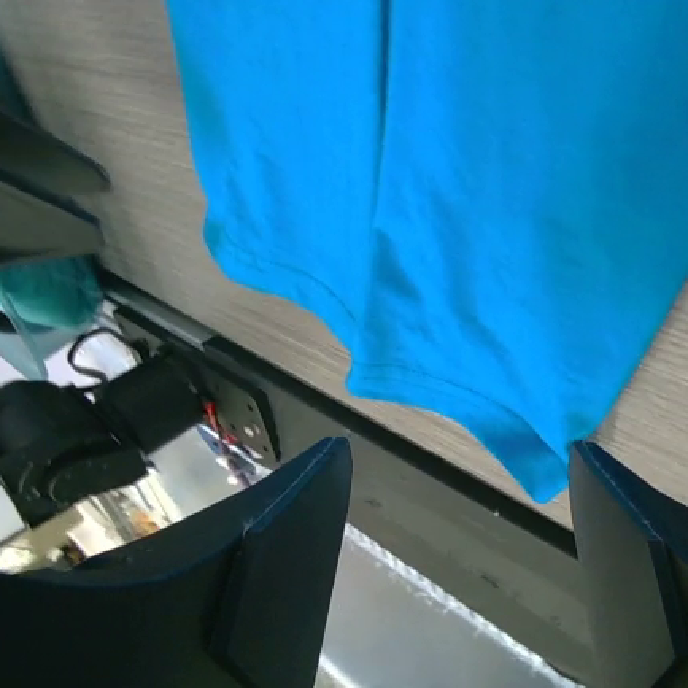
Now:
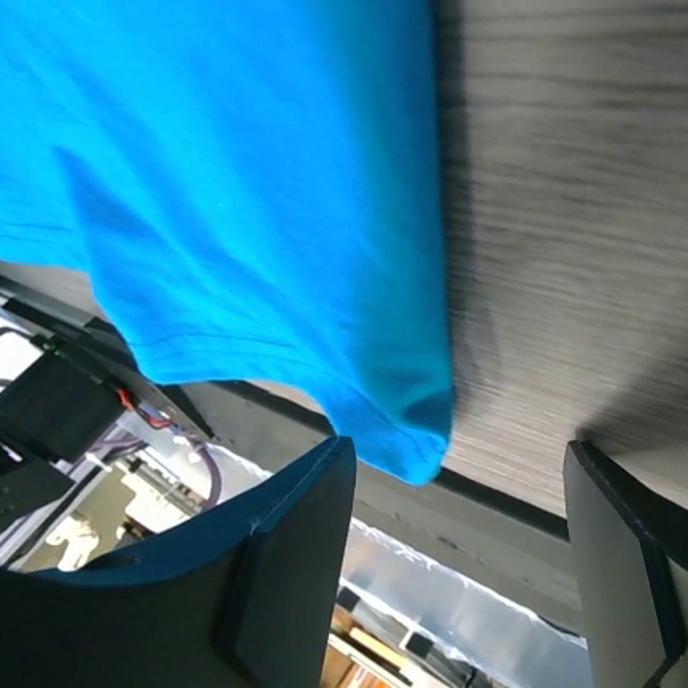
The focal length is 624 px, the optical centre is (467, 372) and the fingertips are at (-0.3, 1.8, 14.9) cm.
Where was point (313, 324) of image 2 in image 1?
[521, 374]
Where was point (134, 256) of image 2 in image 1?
[392, 307]
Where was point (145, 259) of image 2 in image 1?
[398, 310]
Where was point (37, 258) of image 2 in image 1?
[273, 287]
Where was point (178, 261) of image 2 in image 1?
[421, 316]
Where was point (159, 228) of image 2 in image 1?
[427, 294]
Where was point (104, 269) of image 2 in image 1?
[371, 309]
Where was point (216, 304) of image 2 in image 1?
[436, 350]
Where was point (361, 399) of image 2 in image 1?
[530, 433]
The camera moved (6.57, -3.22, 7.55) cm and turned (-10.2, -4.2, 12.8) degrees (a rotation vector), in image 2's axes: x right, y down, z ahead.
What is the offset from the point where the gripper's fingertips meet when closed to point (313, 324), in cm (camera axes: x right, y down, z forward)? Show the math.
Match in image 1: (521, 374)
Lens distortion: small
With the camera's turn undone = (521, 374) rotated by (10.2, 4.2, -12.8) degrees = (555, 245)
Disparity in x = 555 − 313 = 242 px
Pixels from centre = 555 − 467 = 88 px
Depth = (focal length × move right − pixels from centre × move ahead) ÷ disparity = (624 × 6.57 − 88 × 7.55) ÷ 242 = (4099.68 − 664.4) ÷ 242 = 3435.28 ÷ 242 = 14.2 cm
Right of the camera = (x − centre x) × depth ÷ focal length = (313 − 467) × 14.2 ÷ 624 = -3.5 cm
Down from the camera = (y − centre y) × depth ÷ focal length = (324 − 372) × 14.2 ÷ 624 = -1.1 cm
Offset = (right, down, depth) − fingertips = (-3.5, -1.1, 14.2) − (-0.3, 1.8, 14.9) = (-3.2, -2.9, -0.7) cm
Between the fingers? no
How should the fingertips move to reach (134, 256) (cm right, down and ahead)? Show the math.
Match in image 1: (392, 307)
Lens distortion: small
With the camera's turn undone = (392, 307) rotated by (10.2, 4.2, -12.8) degrees = (411, 207)
Disparity in x = 411 − 134 = 277 px
Pixels from centre = 411 − 467 = -56 px
Depth = (focal length × move right − pixels from centre × move ahead) ÷ disparity = (624 × 6.57 − (-56) × 7.55) ÷ 277 = (4099.68 − (-422.8)) ÷ 277 = 4522.48 ÷ 277 = 16.3 cm
Right of the camera = (x − centre x) × depth ÷ focal length = (134 − 467) × 16.3 ÷ 624 = -8.7 cm
Down from the camera = (y − centre y) × depth ÷ focal length = (256 − 372) × 16.3 ÷ 624 = -3.0 cm
Offset = (right, down, depth) − fingertips = (-8.7, -3.0, 16.3) − (-0.3, 1.8, 14.9) = (-8.4, -4.8, 1.4) cm
Between the fingers? no
